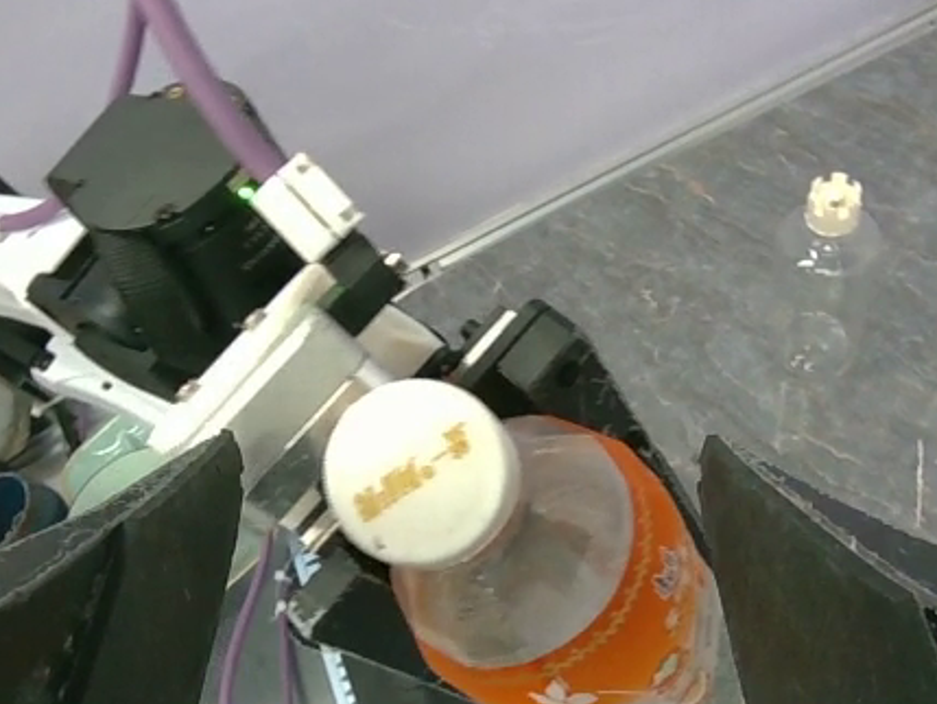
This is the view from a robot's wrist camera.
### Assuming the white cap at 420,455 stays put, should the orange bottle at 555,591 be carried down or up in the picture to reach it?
Up

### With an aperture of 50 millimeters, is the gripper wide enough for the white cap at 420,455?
Yes

